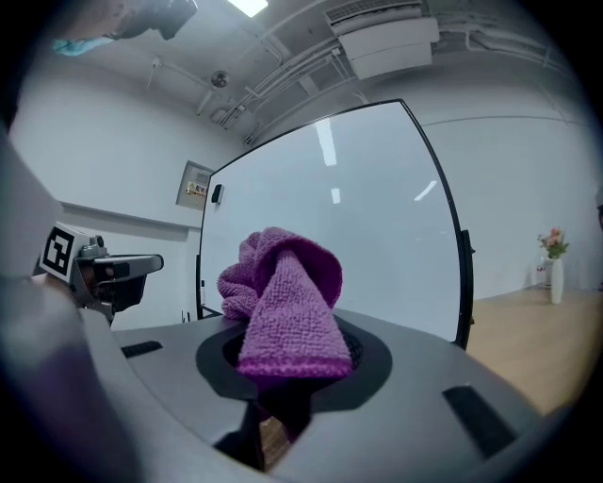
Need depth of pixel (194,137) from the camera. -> ~133.9 centimetres
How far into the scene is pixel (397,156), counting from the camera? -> ~37.3 centimetres
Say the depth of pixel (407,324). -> ~29.3 centimetres
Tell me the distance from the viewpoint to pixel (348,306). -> ~38.2 centimetres
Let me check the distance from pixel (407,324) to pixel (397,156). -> ~50.8 centimetres
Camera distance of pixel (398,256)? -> ~34.1 centimetres
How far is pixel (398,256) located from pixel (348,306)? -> ~20.2 centimetres
